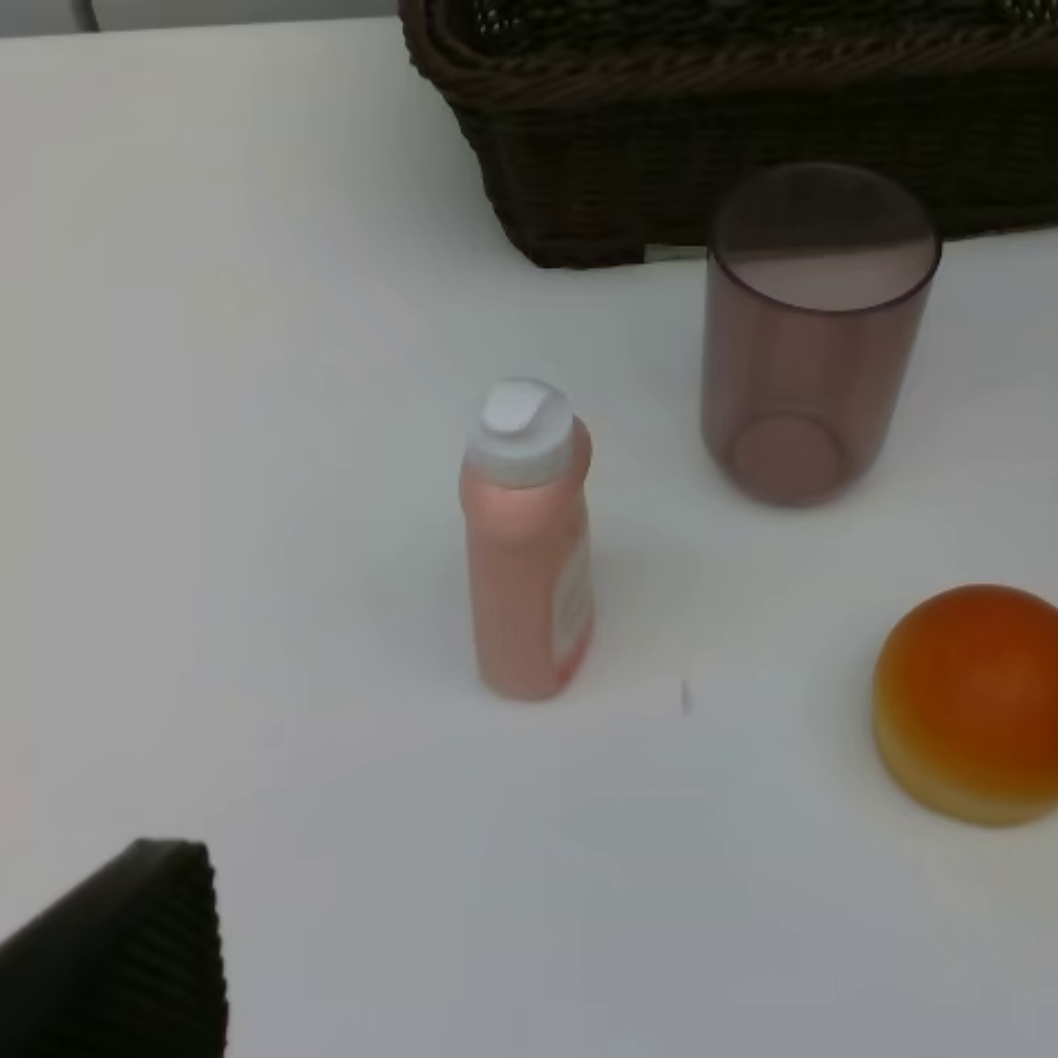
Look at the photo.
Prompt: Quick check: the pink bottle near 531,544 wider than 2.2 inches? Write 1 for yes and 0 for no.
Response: 0

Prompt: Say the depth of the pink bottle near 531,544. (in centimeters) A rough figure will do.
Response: ~35 centimeters.

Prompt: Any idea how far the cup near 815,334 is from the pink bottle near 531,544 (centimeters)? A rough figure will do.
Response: ~10 centimeters.

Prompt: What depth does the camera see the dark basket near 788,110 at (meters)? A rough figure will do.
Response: ~0.47 meters.

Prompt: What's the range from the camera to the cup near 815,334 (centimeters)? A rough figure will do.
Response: ~38 centimeters.

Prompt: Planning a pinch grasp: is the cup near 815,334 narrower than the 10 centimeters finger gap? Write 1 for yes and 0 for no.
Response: 1

